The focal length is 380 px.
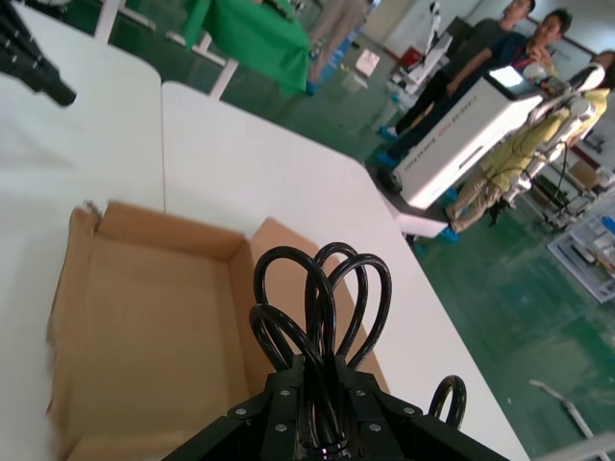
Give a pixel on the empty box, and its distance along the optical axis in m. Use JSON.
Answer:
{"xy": [144, 317], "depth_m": 0.403}

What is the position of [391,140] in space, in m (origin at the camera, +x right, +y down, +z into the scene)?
(0.830, -0.925, 3.796)

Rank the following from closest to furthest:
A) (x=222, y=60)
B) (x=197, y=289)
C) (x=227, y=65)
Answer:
(x=197, y=289) < (x=227, y=65) < (x=222, y=60)

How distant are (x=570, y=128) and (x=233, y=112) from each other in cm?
206.6

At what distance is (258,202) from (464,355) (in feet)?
1.687

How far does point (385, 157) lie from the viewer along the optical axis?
321.9 centimetres

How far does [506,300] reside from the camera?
3066mm

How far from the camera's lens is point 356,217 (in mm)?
888

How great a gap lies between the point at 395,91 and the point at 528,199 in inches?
92.62

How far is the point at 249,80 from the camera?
2813 millimetres

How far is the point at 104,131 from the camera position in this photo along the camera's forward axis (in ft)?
1.824

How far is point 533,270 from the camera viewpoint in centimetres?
385.4

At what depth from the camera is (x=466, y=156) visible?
214.7 cm

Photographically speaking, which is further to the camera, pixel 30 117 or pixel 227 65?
pixel 227 65

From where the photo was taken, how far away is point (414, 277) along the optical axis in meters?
0.869

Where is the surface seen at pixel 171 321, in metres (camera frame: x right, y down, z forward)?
(-0.154, 0.100, 0.420)

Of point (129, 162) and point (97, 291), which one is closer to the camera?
point (97, 291)

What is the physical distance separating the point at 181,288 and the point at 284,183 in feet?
1.260
